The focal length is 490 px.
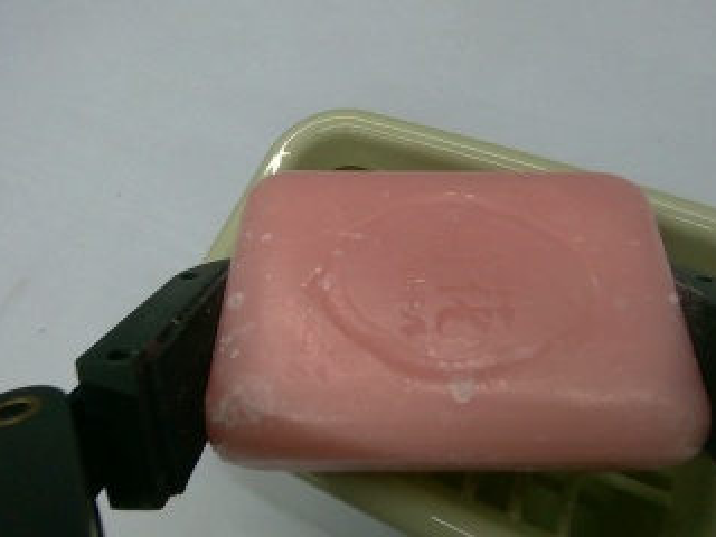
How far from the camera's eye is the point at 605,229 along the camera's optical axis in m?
0.078

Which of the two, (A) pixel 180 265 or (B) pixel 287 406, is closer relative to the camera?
(B) pixel 287 406

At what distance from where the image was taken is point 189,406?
0.249 feet

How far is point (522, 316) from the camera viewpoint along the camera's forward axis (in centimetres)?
7.1

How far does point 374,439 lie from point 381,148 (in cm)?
7.9

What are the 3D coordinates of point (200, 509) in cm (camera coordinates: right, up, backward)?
(-4.0, -6.2, -12.7)

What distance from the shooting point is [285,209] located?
85 millimetres

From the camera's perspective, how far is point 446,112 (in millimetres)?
161

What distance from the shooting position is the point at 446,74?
0.167 m

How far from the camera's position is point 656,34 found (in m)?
0.155

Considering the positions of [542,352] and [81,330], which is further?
[81,330]

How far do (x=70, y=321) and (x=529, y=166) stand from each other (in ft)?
0.470

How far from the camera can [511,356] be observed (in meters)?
0.068

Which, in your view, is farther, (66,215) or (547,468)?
(66,215)

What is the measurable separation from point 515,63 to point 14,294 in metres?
0.183

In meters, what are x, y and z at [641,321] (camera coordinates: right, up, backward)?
(0.043, -0.008, -0.070)

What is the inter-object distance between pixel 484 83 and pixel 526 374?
124 mm
